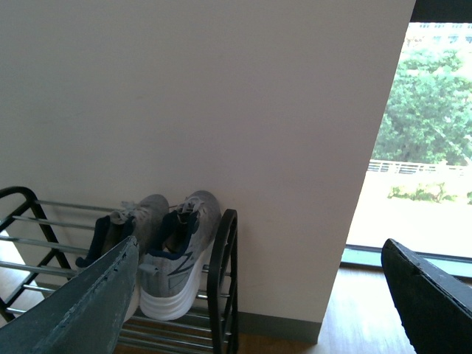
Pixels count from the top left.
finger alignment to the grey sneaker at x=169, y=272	95 mm to the left / 227 mm down
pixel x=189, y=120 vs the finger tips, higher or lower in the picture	higher
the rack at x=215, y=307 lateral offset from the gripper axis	42 mm to the left
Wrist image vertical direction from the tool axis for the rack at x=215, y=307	down
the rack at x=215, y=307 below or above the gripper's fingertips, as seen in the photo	below
